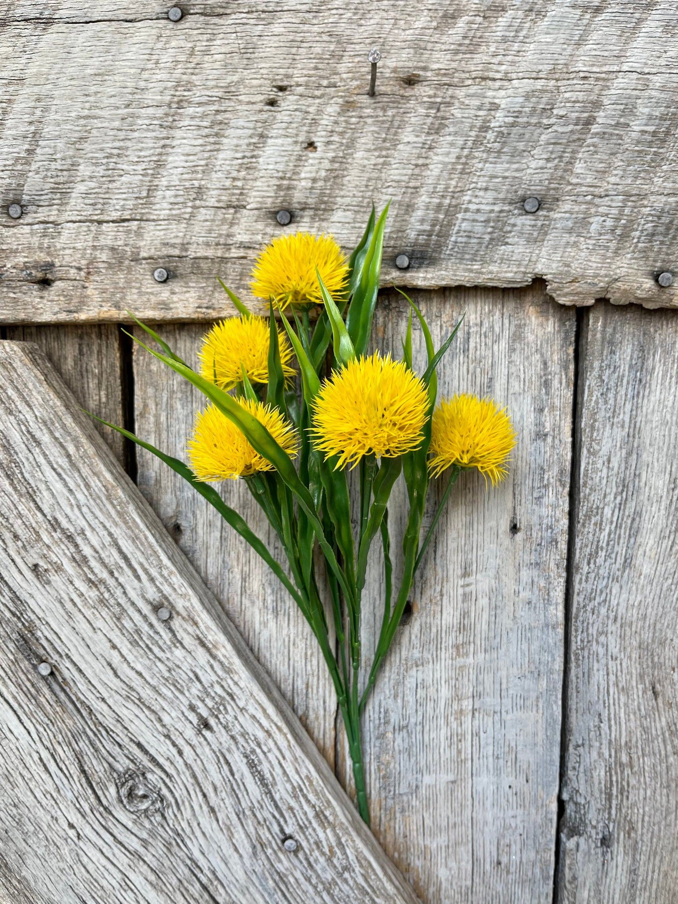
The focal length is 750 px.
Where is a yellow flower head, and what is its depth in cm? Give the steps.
Position in the image: (370, 410)
Endpoints: (314, 438), (423, 384)
Size in the image = sqrt((423 - 314)^2 + (438 - 384)^2) = 122 px
True size ≈ 6.4 cm
Distance from the camera = focal length * true size / size in the image = 750 * 6.4 / 122 = 39.3 cm
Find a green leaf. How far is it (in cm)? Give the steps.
Position in the image: (263, 449)
Endpoints: (137, 339), (352, 599)
Size in the image = sqrt((352 - 137)^2 + (599 - 339)^2) = 337 px
True size ≈ 18.3 cm
Distance from the camera = focal length * true size / size in the image = 750 * 18.3 / 337 = 40.7 cm
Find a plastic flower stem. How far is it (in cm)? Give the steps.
Position in the image: (438, 514)
Endpoints: (414, 570), (457, 465)
Size in the image = sqrt((457 - 414)^2 + (570 - 465)^2) = 113 px
True size ≈ 6.9 cm
Distance from the camera = focal length * true size / size in the image = 750 * 6.9 / 113 = 45.8 cm
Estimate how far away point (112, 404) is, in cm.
51.0
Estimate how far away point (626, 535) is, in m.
0.492
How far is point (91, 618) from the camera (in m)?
0.489
